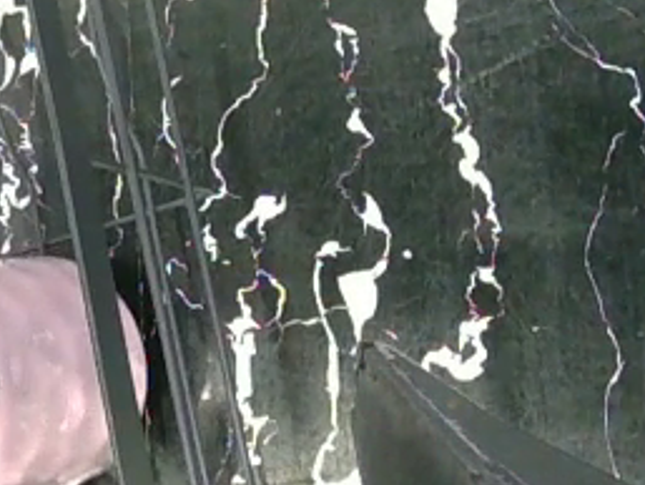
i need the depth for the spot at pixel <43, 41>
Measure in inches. Looks like 9.2 inches.
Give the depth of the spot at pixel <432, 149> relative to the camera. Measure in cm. The camera is 35.9 centimetres from the spot at pixel <432, 149>.
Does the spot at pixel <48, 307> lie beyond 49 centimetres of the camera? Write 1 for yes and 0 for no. 0
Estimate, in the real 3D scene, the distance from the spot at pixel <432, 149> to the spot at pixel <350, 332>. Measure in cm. About 7.2 centimetres apart.
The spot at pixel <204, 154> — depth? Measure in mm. About 384 millimetres from the camera.
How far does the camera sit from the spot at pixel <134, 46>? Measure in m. Its depth is about 0.394 metres.
